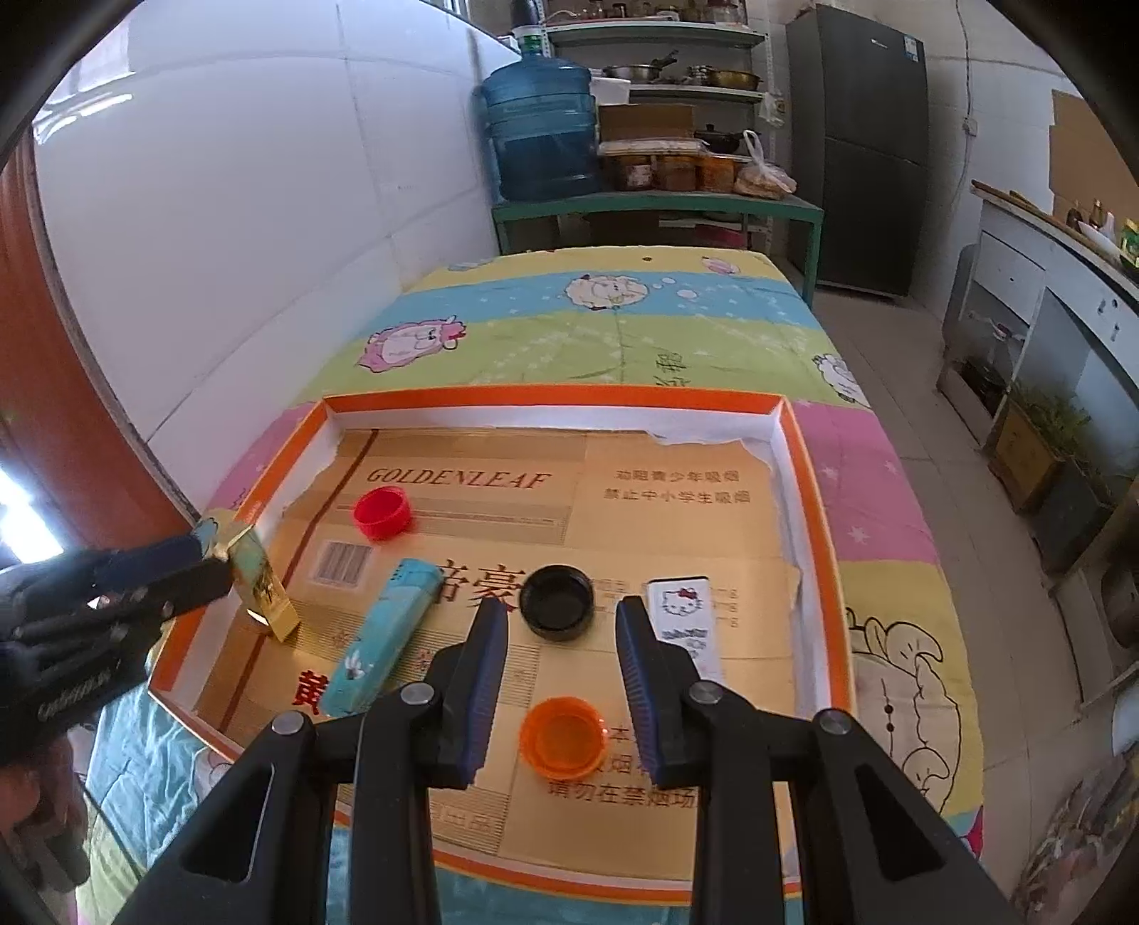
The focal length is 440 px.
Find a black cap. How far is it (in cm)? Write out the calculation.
Location: (555, 598)
Endpoints: (520, 603), (593, 603)
Span in pixels = 593 − 520 = 73 px
Real span ≈ 2.9 cm
Depth = focal length × real span ÷ span in pixels = 440 × 2.9 ÷ 73 = 17.5 cm
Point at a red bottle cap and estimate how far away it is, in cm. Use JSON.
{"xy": [381, 515], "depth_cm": 21.9}
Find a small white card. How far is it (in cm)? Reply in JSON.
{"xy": [682, 615], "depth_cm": 15.9}
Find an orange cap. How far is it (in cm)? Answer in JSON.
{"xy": [563, 736], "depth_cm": 13.9}
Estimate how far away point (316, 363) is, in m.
0.404
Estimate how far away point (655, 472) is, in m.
0.228
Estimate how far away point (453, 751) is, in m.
0.067
